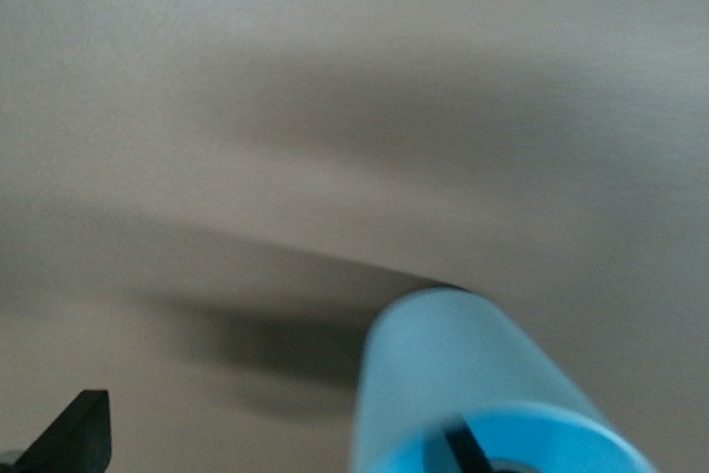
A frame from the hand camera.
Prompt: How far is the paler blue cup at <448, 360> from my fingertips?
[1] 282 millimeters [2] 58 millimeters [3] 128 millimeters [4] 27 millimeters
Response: [2]

